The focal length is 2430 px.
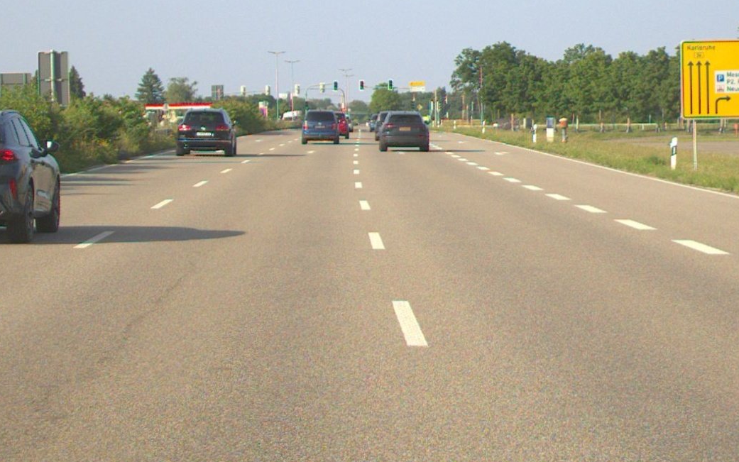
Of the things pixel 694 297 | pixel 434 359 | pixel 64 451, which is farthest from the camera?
pixel 694 297

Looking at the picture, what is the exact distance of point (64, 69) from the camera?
241 ft

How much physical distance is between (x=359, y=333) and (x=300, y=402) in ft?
13.6

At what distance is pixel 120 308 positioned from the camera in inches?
758

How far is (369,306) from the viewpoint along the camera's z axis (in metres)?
19.6

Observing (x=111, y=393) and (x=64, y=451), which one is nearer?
(x=64, y=451)

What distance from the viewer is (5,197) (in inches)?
1080

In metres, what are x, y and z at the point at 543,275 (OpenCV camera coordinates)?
(1.69, 0.43, 23.66)

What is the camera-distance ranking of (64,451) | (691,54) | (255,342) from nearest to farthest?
(64,451) → (255,342) → (691,54)

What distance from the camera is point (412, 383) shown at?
1412 centimetres

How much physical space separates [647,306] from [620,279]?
310cm

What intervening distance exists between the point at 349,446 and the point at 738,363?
15.1ft

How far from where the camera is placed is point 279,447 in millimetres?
11338

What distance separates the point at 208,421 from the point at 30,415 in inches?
37.6

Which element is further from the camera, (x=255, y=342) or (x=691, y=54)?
(x=691, y=54)

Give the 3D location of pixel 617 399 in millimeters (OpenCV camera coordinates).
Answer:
(1373, 923, 13424)

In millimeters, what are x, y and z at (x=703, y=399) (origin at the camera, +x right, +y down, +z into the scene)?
(1841, 923, 13373)

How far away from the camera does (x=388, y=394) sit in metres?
13.6

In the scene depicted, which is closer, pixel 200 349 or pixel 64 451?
pixel 64 451

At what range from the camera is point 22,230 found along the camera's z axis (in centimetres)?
2747

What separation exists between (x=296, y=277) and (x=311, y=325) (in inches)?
204

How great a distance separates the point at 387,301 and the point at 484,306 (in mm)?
847

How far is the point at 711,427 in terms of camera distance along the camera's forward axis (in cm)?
1221
